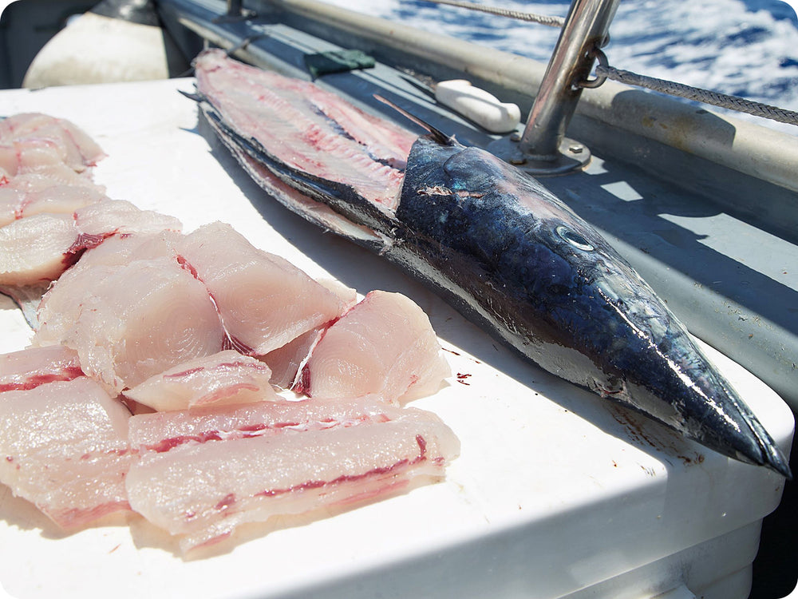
Is the fish carcass's width bigger than 10 cm? (Y/N)
=> Y
